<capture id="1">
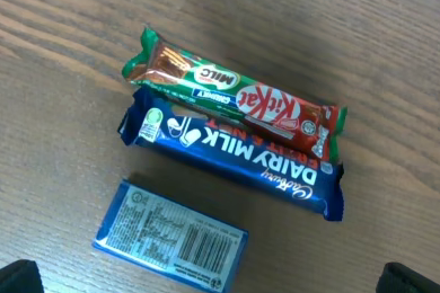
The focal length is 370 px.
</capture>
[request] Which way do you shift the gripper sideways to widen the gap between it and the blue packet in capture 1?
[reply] right
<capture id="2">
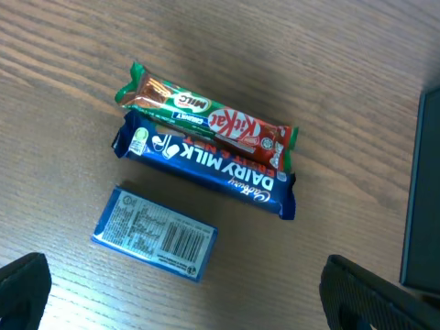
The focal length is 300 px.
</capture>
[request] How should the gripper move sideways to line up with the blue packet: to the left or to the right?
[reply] left
